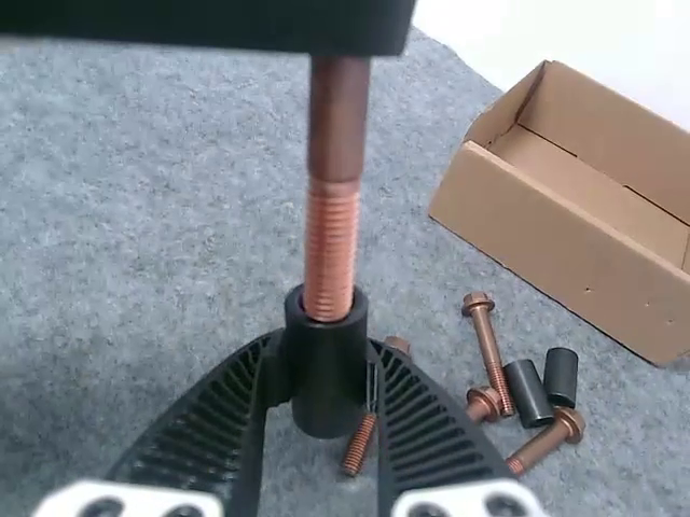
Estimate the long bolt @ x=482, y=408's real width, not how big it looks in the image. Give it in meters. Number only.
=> 0.017
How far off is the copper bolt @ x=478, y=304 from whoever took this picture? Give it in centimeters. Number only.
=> 29.8
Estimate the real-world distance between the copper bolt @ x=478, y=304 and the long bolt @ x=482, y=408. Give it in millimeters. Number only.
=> 65
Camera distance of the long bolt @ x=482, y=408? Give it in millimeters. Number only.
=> 259
